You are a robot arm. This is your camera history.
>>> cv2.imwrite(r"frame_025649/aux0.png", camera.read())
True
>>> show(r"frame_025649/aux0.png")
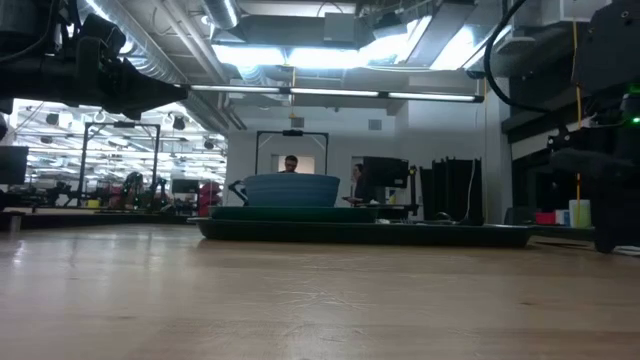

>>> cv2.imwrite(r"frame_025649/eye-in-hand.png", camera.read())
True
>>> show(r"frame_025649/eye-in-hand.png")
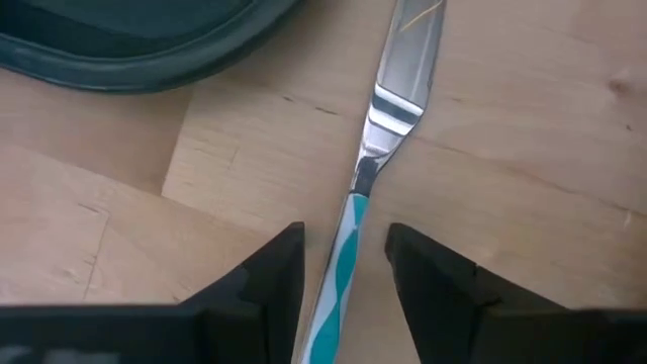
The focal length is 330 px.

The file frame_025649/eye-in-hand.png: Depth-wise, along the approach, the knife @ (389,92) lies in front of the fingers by 1.2cm.
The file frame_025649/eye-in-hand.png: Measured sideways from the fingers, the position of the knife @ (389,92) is 1.0cm to the right.
